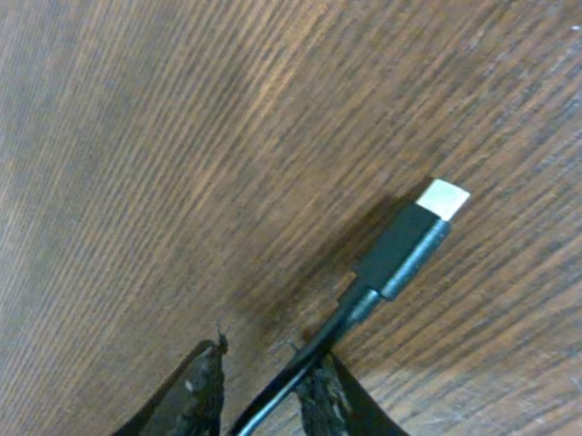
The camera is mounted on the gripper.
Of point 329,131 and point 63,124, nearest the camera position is point 329,131.
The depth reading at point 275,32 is 10.1 cm.
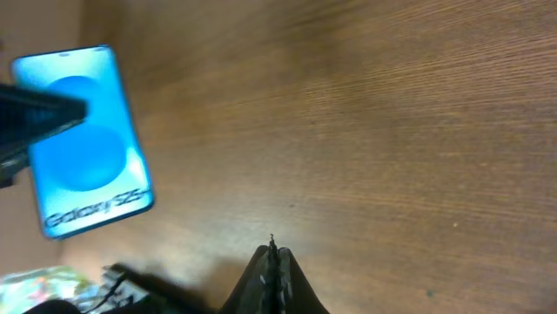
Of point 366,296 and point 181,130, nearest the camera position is point 366,296.
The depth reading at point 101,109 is 23.5 cm.
